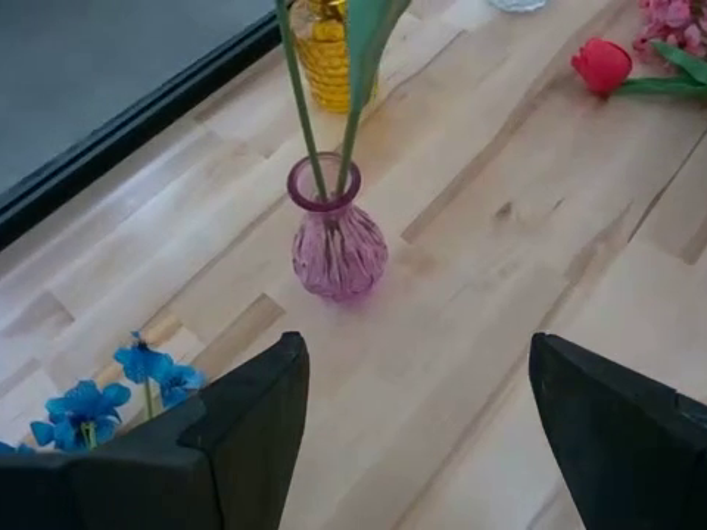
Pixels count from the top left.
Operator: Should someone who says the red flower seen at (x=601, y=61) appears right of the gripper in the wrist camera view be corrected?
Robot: no
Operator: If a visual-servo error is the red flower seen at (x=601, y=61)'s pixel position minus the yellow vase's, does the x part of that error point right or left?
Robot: right
